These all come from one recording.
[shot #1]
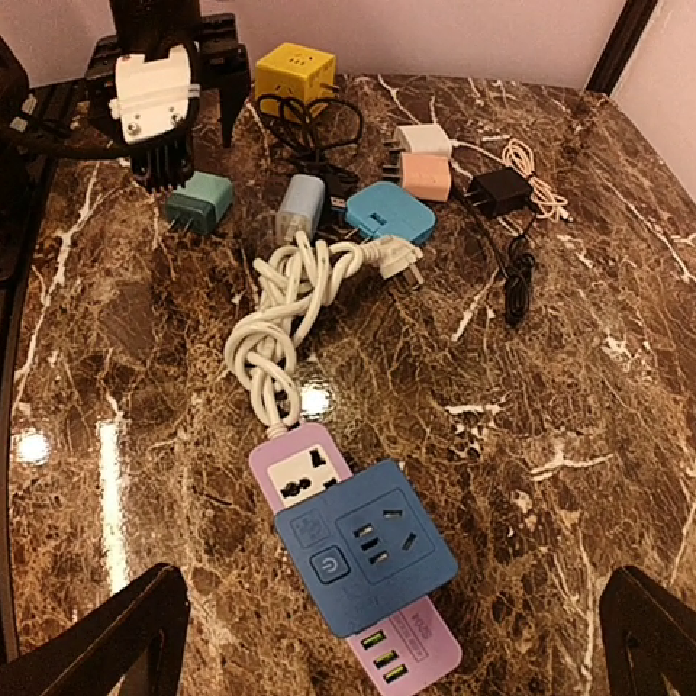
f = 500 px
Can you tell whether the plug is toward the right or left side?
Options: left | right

left

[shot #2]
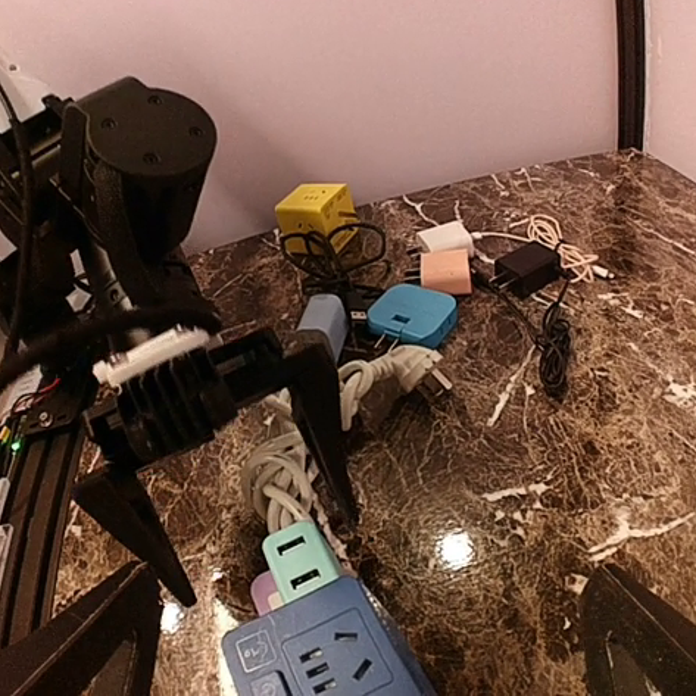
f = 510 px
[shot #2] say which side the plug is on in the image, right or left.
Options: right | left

right

